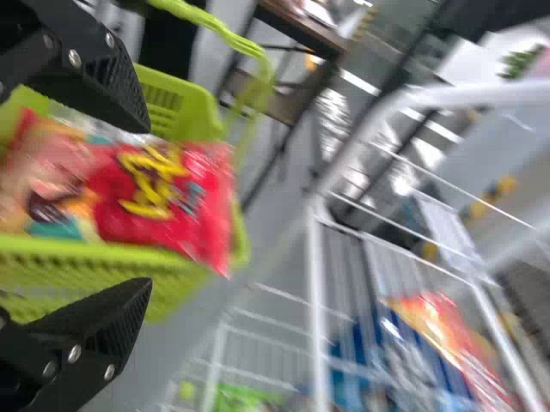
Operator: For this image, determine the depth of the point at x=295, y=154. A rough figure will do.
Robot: Along the camera's viewing axis, the point at x=295, y=154 is 2.6 m out.
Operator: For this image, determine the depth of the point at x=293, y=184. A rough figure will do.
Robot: Along the camera's viewing axis, the point at x=293, y=184 is 2.3 m out.
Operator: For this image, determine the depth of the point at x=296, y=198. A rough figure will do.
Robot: Along the camera's viewing axis, the point at x=296, y=198 is 2.2 m out.
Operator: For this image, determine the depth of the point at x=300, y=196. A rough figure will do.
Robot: Along the camera's viewing axis, the point at x=300, y=196 is 2.2 m out.
